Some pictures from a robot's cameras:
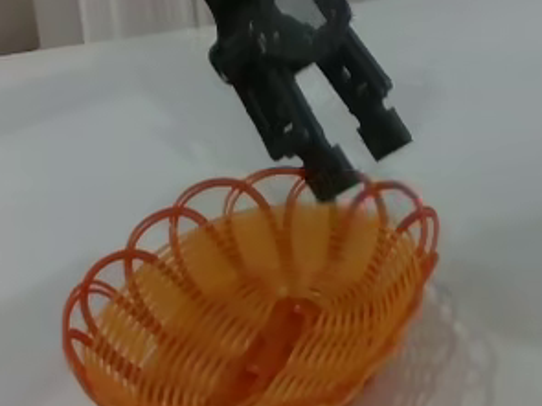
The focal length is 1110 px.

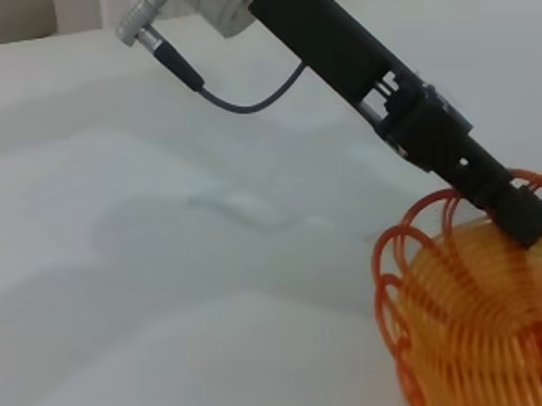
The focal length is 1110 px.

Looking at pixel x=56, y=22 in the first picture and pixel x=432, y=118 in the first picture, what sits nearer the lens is pixel x=432, y=118 in the first picture.
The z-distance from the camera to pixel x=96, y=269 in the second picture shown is 0.499m.
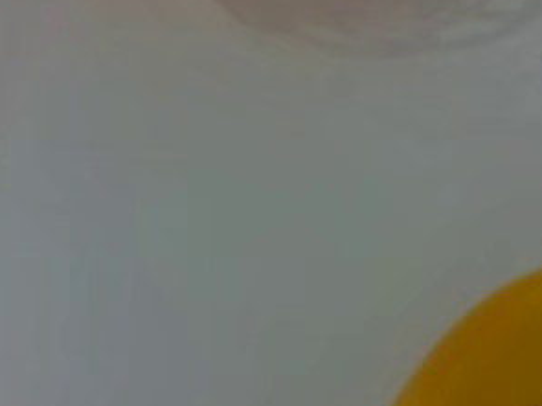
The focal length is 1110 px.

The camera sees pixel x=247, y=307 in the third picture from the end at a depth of 0.467m.
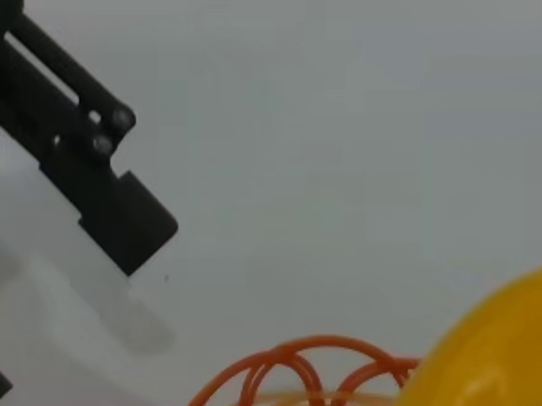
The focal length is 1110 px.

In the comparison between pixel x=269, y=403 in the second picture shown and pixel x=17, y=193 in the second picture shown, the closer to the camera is pixel x=269, y=403 in the second picture shown.
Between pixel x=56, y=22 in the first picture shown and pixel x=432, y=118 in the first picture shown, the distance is 1.579m.
